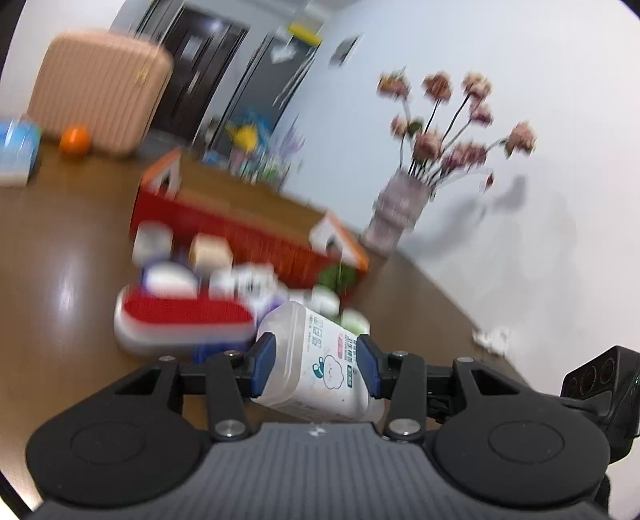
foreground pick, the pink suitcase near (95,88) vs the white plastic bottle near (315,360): the white plastic bottle
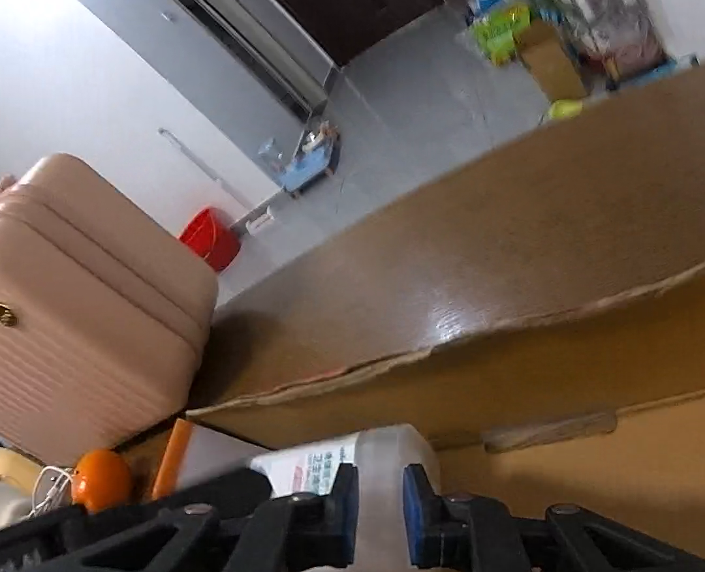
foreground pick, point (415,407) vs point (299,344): point (415,407)
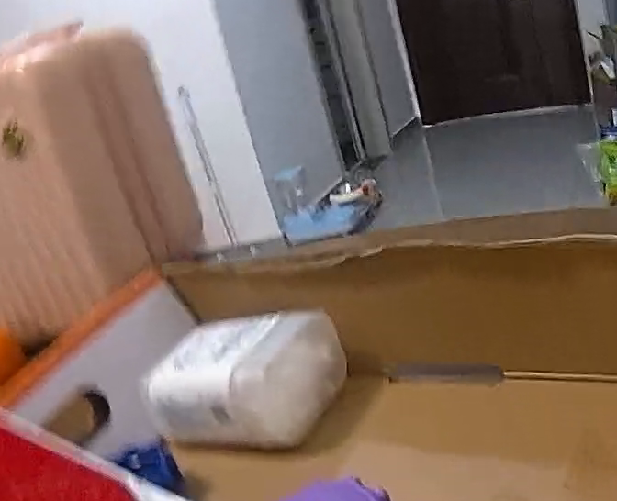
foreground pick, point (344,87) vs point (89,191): point (89,191)
